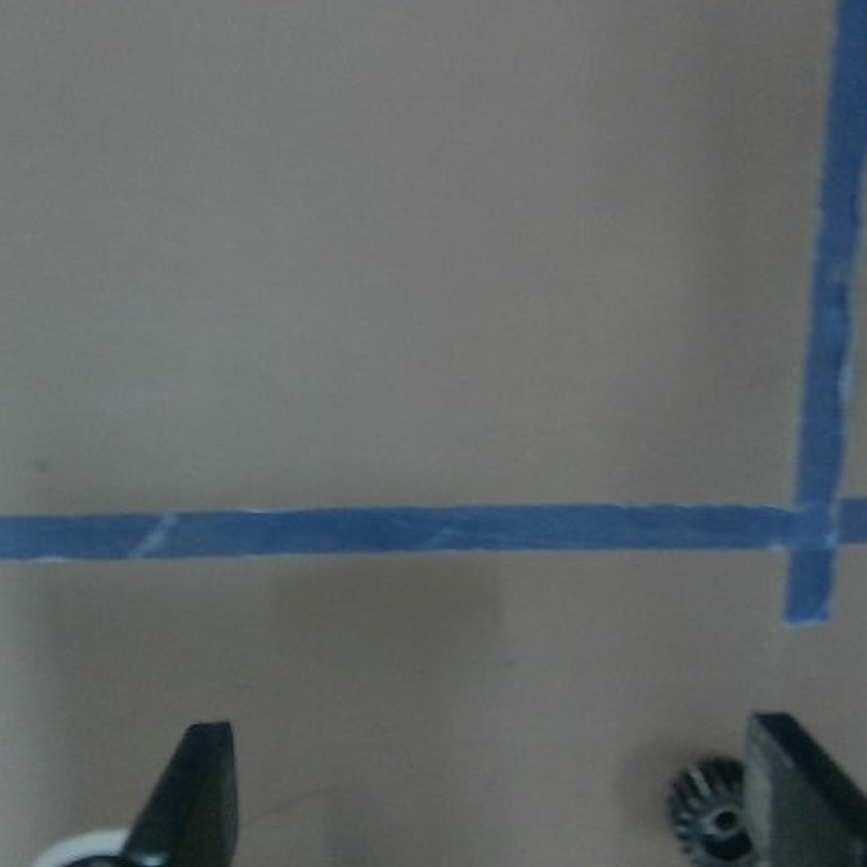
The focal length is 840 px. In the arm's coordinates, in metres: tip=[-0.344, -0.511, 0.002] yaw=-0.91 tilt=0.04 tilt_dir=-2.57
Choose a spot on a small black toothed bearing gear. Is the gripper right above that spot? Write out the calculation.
Small black toothed bearing gear: at (705, 802)
Spot straight below the gripper: (480, 721)
Offset right in the image ≈ 0.046 m
Offset up in the image ≈ -0.018 m
Image right, in the arm's axes = (cos(yaw), sin(yaw)) = (cos(-0.91), sin(-0.91)) = (0.614, -0.790)
Image up, in the arm's axes = (-sin(yaw), cos(yaw)) = (0.790, 0.614)
Move = offset right · image right + offset up · image up = 0.046 · (0.614, -0.790) + (-0.018) · (0.790, 0.614) = (0.014, -0.047) m
Goal = tip + move = (-0.344, -0.511) + (0.014, -0.047) = (-0.330, -0.558) m
Distance to move = √(0.014² + (-0.047)²) = 0.049 m
Lined up (within 0.02 m)? 0.049 ≥ 0.02, so no
